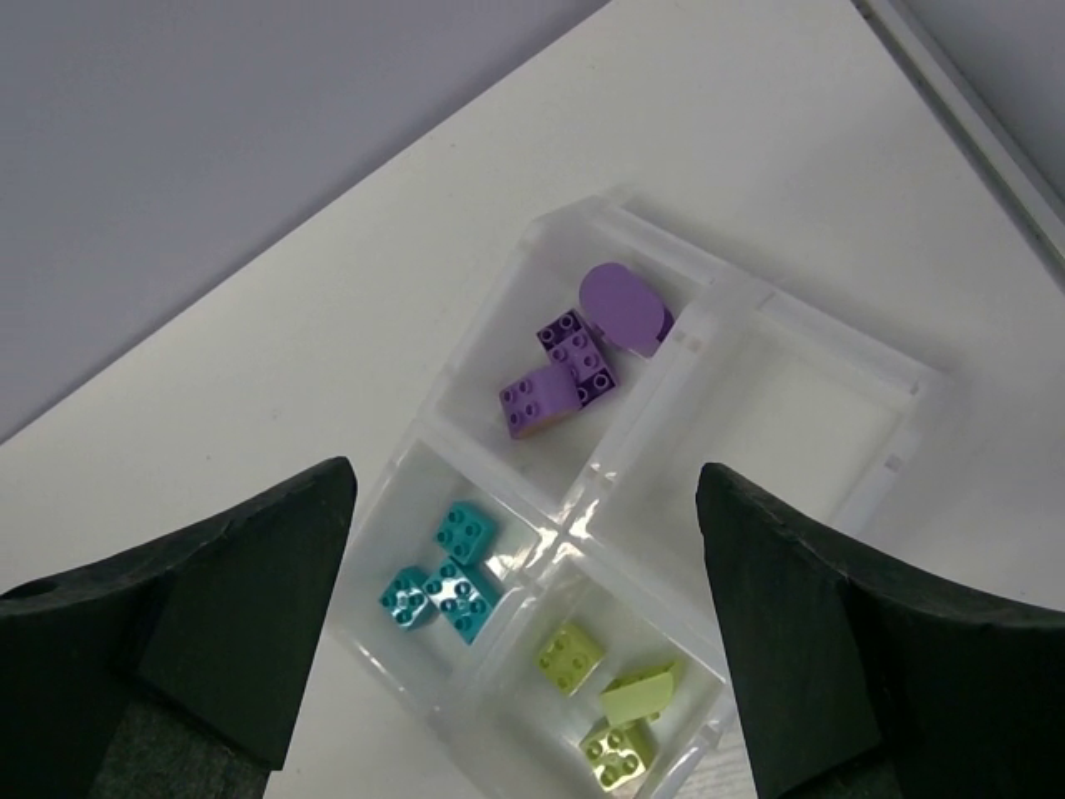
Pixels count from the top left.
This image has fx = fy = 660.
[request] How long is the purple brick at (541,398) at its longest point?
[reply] roughly 0.051 m
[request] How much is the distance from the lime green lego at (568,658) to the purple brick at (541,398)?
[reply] roughly 0.163 m
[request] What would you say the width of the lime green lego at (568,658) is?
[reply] roughly 0.031 m
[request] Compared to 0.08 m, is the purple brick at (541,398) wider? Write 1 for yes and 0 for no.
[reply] 0
